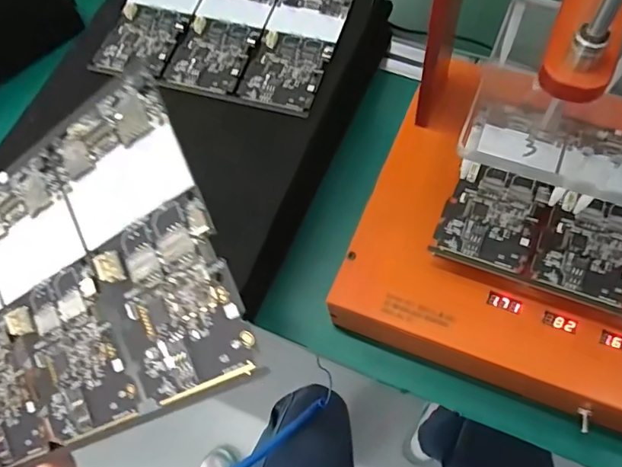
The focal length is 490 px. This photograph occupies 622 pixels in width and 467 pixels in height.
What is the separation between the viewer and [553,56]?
0.22 m

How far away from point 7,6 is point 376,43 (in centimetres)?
40.0

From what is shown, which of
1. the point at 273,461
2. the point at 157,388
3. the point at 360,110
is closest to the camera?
the point at 157,388

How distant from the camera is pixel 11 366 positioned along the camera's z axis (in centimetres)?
26.6

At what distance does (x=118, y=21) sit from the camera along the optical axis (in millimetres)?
491

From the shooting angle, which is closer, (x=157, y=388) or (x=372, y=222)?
(x=157, y=388)

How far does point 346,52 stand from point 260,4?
0.10 m

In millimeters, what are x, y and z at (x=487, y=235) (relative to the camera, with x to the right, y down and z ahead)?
(125, 1, 342)

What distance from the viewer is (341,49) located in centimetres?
45.1

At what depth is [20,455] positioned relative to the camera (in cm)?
26.5

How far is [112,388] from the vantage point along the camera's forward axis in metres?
0.23

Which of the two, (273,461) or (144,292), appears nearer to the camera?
(144,292)

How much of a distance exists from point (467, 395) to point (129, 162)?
11.77 inches

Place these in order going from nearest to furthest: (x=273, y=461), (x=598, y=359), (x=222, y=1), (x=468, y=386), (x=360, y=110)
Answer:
(x=598, y=359), (x=468, y=386), (x=222, y=1), (x=360, y=110), (x=273, y=461)

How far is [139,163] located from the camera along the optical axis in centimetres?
21.9

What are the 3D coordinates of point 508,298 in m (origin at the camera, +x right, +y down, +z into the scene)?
(0.142, 0.047, 0.343)

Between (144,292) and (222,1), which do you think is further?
(222,1)

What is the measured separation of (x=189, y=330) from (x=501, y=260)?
22.1cm

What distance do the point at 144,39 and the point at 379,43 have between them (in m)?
0.22

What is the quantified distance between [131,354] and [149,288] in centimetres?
3.4

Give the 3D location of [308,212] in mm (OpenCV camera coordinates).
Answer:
(-1, -19, 476)

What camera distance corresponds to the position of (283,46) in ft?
1.50

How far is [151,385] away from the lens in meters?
0.22
